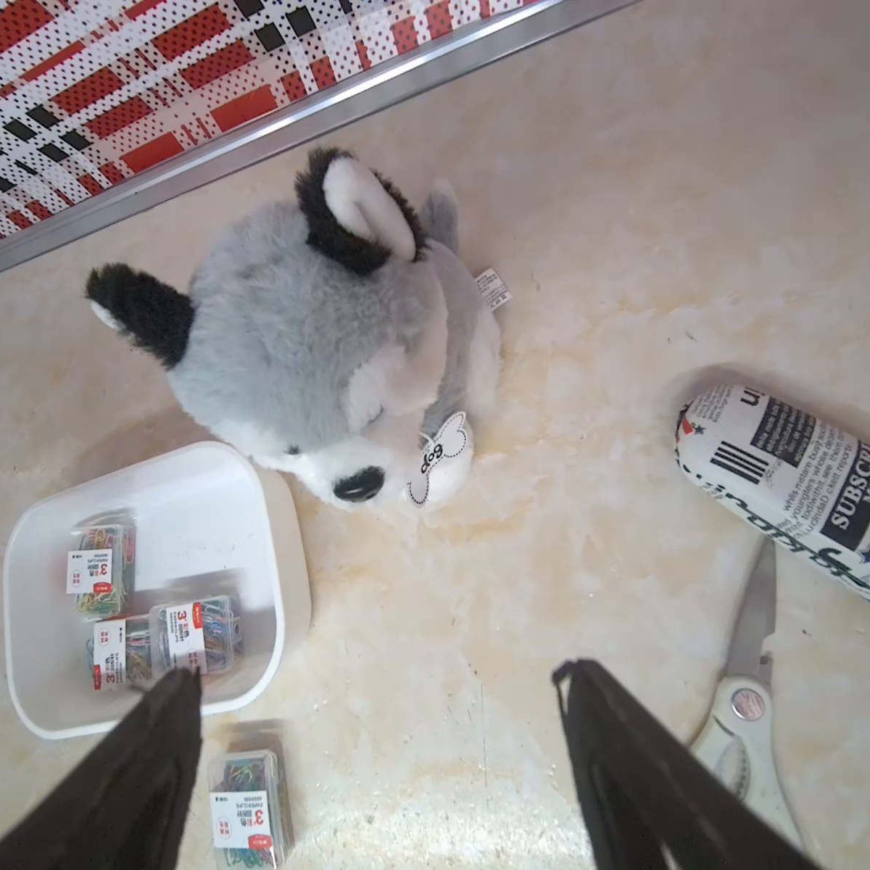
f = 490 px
By the rule that equal-sized things look smaller with distance, which of two equal-sized objects at these positions would seem smallest, the plush dog or the pouch?
[a] the pouch
[b] the plush dog
a
If the pouch and the plush dog swapped places, on which side of the plush dog would the pouch then be in the image, left or right?
[a] left
[b] right
a
If this photo were flipped upside down, would the pouch appear below the plush dog?
[a] no
[b] yes
a
Would it be wrong to say the pouch is in the left half of the picture?
[a] yes
[b] no
a
Using a heat-style depth colormap where near is light and far is dark, would the pouch or the plush dog be the lighter patch? Choose the plush dog or the pouch.
[a] the plush dog
[b] the pouch
a
